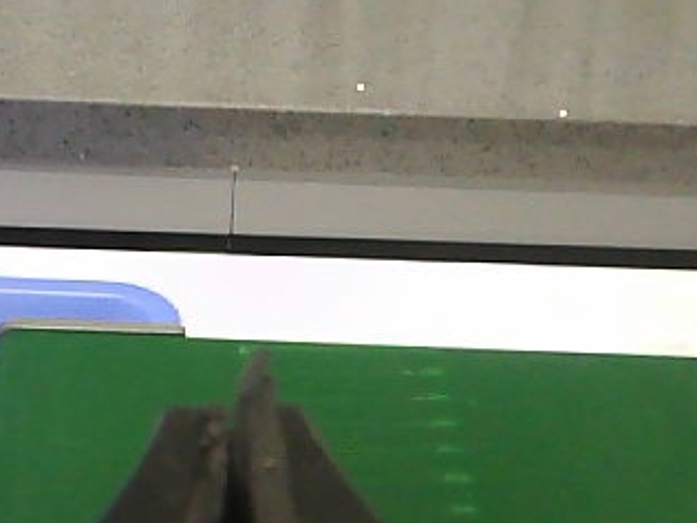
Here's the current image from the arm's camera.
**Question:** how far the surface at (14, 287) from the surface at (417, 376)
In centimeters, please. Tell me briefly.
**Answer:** Approximately 21.4 centimeters.

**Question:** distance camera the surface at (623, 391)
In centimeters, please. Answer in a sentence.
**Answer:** It's roughly 43.7 centimeters from the lens.

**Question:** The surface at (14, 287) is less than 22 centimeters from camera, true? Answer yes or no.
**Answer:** no

